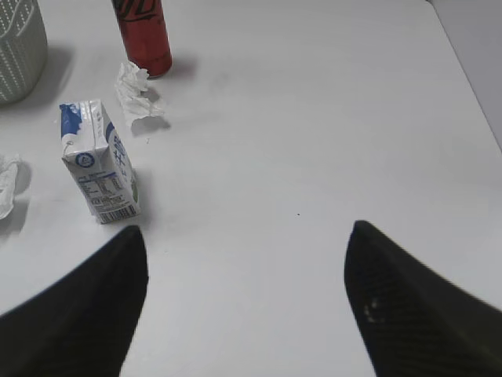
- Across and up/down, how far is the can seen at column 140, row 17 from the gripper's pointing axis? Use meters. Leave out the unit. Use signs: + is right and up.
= -0.118, 0.053
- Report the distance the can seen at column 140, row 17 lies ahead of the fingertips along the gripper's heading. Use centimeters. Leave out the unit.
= 38.3
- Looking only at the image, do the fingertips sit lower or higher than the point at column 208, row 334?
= higher
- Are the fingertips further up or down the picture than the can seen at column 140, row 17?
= down
